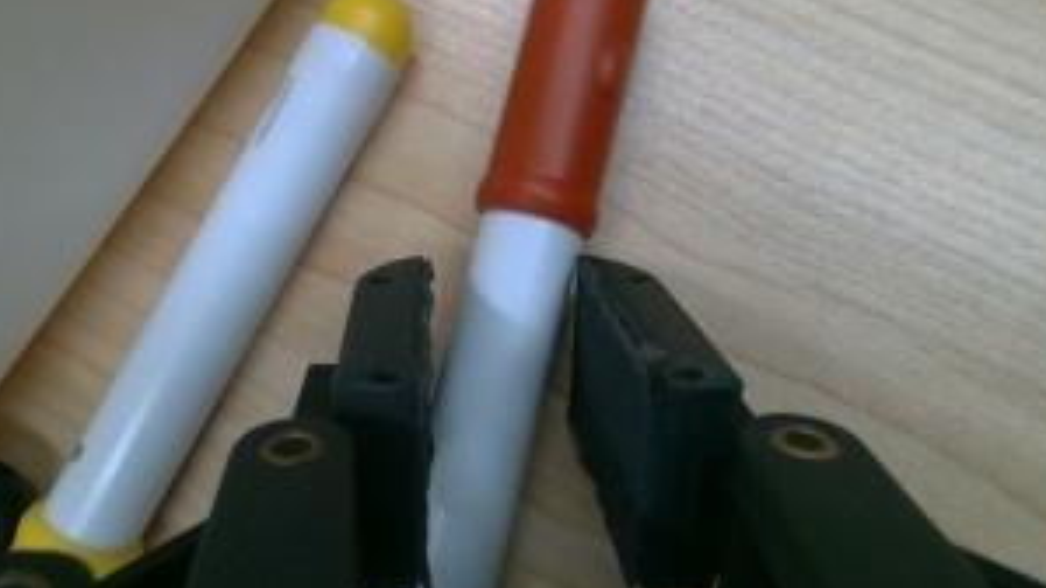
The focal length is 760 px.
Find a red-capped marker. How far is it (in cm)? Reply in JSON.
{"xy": [554, 145], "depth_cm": 10.3}
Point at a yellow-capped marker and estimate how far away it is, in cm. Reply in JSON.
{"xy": [306, 138], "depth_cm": 11.0}
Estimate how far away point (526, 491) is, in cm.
10.9
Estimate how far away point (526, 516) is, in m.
0.11
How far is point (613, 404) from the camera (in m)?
0.08
